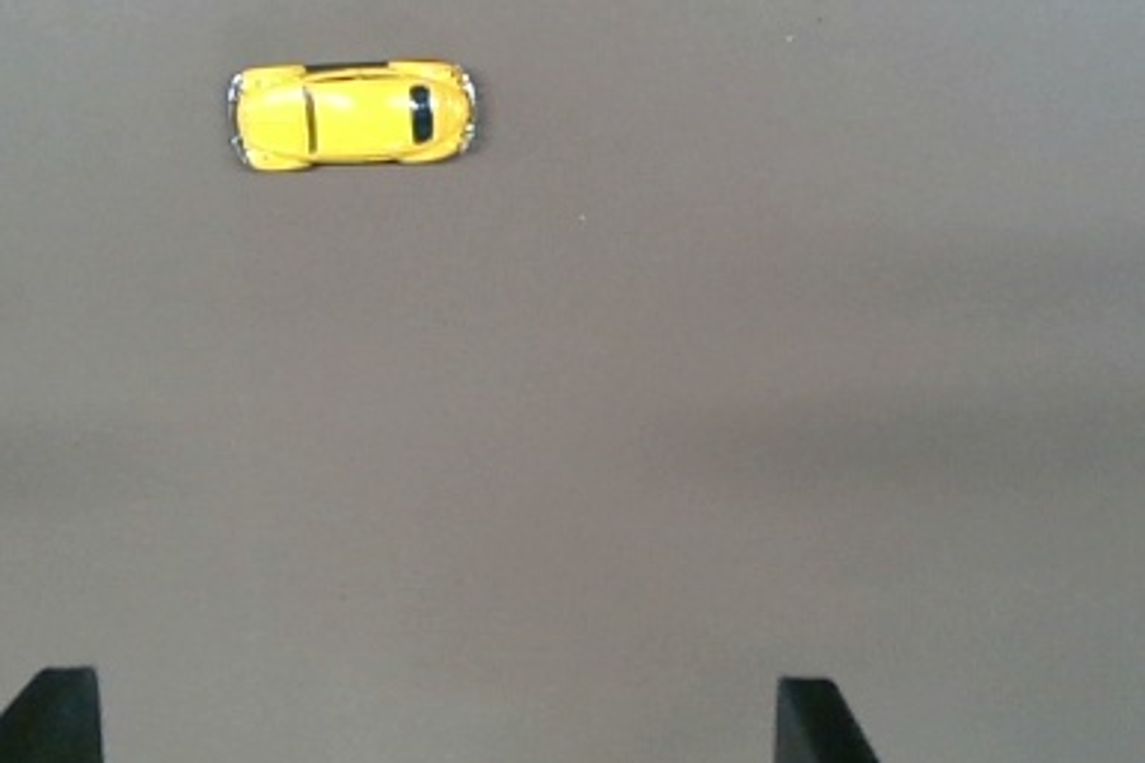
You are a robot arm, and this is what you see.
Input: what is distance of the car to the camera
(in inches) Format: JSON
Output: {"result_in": 20.0}
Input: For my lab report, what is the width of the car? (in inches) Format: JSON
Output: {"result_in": 1.8}
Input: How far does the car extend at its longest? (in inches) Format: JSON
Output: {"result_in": 4.4}
